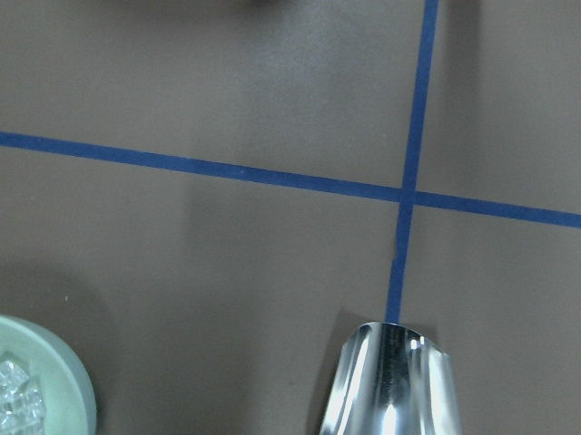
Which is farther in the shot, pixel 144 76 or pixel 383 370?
pixel 144 76

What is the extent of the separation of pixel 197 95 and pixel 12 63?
0.435 feet

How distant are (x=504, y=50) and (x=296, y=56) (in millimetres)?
156

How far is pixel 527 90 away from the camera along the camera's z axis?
1.020 feet

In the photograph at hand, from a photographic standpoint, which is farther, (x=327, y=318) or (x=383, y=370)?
(x=327, y=318)

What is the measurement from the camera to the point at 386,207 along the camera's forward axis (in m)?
0.300

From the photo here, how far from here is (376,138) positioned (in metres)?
0.303

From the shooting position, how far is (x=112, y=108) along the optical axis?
29.7cm

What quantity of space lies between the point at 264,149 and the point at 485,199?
16.3cm

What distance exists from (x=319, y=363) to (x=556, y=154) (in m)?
0.230

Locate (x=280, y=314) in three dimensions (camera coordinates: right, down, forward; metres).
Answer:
(-0.007, 0.069, 0.291)

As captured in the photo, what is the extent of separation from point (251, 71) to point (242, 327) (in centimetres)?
18.2

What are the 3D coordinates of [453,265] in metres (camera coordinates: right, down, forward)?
(0.115, 0.036, 0.299)

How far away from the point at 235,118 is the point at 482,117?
7.10 inches

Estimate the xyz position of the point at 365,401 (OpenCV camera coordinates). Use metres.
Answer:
(0.047, 0.117, 0.265)

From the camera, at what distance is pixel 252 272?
11.52 inches

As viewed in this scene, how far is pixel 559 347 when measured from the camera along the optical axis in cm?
29.8

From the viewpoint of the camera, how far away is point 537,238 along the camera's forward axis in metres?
0.303

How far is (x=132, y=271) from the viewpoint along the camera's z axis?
28.9 centimetres

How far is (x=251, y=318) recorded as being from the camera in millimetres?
290

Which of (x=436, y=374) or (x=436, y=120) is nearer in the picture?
(x=436, y=374)
